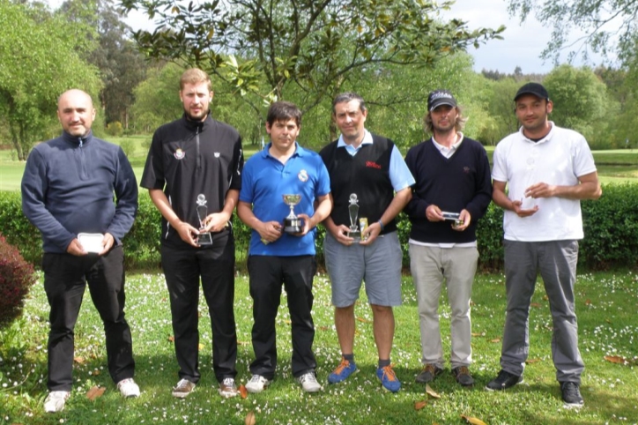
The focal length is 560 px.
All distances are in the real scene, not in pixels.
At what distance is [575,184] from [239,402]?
125 inches

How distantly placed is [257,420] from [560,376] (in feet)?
8.05

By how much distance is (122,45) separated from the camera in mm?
79750

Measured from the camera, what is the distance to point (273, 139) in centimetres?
451

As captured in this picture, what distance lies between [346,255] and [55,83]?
1260 inches

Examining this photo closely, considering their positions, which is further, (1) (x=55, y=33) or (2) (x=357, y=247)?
(1) (x=55, y=33)

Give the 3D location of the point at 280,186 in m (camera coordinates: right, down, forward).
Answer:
(-0.31, -0.21, 4.47)

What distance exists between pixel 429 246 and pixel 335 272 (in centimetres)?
82

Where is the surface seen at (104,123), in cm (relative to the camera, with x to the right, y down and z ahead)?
(-2569, -1071, 6681)

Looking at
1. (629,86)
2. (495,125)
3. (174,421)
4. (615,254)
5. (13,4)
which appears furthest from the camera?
(495,125)

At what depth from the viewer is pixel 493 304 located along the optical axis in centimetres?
750

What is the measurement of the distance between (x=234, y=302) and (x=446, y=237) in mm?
3640

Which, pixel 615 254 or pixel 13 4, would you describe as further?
pixel 13 4

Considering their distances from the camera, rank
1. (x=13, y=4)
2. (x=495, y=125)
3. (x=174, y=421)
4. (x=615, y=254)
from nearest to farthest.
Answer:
(x=174, y=421)
(x=615, y=254)
(x=13, y=4)
(x=495, y=125)

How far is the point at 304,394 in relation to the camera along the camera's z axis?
4.53 meters

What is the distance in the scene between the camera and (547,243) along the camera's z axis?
440 centimetres

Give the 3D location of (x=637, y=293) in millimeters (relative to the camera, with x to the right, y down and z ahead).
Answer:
(4546, 1151, 7965)

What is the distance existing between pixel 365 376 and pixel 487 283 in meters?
4.36

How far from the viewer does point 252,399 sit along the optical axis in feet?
14.6

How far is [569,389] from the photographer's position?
14.5ft

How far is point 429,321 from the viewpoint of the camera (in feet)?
15.6

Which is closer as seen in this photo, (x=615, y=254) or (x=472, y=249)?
(x=472, y=249)

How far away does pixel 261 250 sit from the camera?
4.52 m
